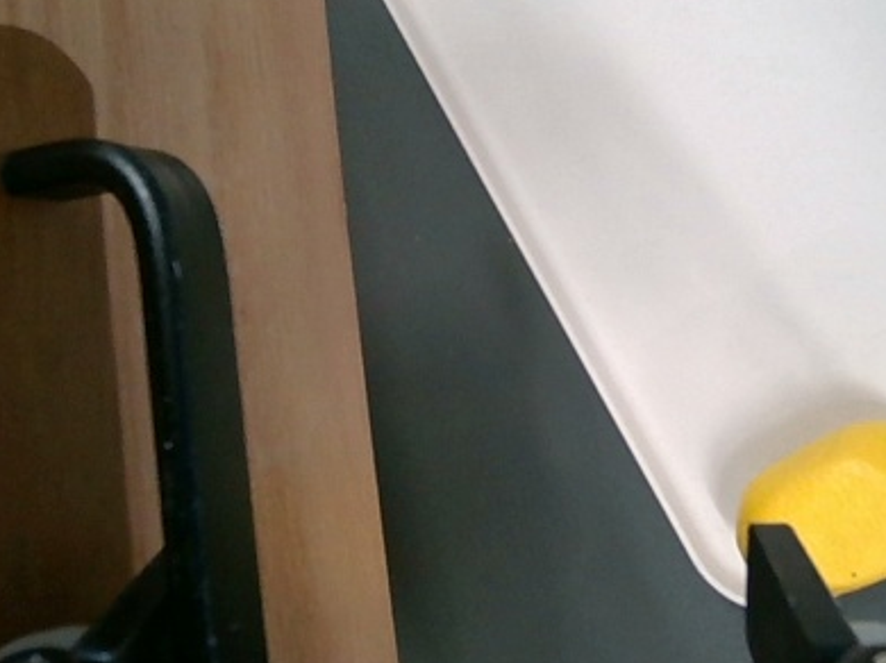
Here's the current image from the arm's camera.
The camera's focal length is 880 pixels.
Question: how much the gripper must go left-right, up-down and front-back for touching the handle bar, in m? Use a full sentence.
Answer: Your fingertips get to the handle bar if you move the hand 0.038 meters left, 0.032 meters up and 0.031 meters back.

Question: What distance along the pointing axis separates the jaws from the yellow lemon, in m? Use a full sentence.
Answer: In the gripper's forward direction, the gap from the tips to the yellow lemon measures 0.146 meters.

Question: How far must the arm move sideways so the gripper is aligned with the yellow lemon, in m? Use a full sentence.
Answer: The arm's lateral step to align the jaws with the yellow lemon is 0.119 meters right.

